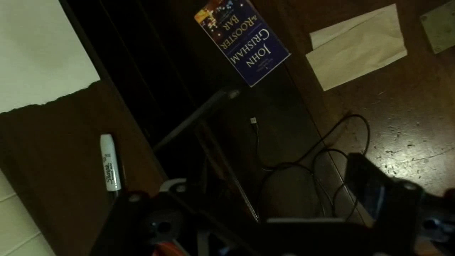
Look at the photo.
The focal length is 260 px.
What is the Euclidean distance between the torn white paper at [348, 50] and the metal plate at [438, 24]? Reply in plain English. ~16.6 cm
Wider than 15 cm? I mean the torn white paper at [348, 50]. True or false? False
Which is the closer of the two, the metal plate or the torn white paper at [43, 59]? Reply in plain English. The torn white paper is the nearer one.
